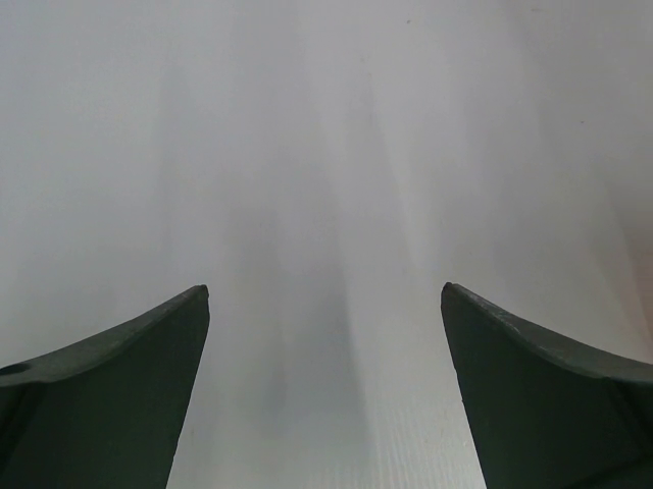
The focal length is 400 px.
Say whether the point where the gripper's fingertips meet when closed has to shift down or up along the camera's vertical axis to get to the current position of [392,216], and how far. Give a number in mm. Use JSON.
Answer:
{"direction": "up", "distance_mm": 37}

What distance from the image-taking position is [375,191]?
10.02 inches

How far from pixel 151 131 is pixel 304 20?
0.150 meters

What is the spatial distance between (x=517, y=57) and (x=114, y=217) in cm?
30.9

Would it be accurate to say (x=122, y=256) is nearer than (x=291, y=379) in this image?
No

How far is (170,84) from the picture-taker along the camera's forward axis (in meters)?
0.287

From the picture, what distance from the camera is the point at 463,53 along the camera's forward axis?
0.303 metres

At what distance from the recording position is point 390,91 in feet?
0.942

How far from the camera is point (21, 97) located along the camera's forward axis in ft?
0.920

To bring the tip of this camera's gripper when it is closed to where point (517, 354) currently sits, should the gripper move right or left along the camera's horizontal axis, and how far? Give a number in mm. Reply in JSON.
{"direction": "right", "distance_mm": 45}

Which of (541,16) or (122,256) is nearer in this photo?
(122,256)

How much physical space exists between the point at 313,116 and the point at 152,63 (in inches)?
5.15

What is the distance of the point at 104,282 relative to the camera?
0.228m

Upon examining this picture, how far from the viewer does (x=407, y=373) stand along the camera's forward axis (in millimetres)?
211

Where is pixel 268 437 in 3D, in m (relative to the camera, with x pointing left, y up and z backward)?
(0.031, -0.095, -0.198)

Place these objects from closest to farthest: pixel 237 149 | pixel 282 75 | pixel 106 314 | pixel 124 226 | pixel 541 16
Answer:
pixel 106 314 → pixel 124 226 → pixel 237 149 → pixel 282 75 → pixel 541 16

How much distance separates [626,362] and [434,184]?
7.38 inches

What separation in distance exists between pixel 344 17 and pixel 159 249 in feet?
0.759

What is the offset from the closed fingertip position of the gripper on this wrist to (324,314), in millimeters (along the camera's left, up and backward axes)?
(1, -20, -73)

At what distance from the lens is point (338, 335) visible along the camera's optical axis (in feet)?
0.716

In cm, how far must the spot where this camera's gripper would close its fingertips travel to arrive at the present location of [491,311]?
5.9

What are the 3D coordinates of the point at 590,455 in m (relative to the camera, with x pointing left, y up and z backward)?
(-0.045, -0.036, -0.068)

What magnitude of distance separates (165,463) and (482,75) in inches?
12.09

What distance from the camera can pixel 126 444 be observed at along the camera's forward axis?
0.089m

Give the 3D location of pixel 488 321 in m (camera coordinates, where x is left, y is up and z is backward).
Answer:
(-0.043, -0.020, -0.109)

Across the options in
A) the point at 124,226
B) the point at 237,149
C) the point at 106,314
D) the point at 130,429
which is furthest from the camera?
the point at 237,149

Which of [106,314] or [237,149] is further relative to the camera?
[237,149]
